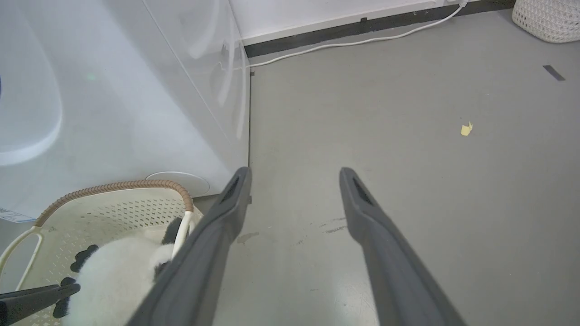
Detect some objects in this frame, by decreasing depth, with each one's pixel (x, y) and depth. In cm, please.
- beige plastic basket: [100, 215]; 41.5 cm
- white plush toy: [113, 280]; 30.3 cm
- white washing machine: [95, 92]; 23.7 cm

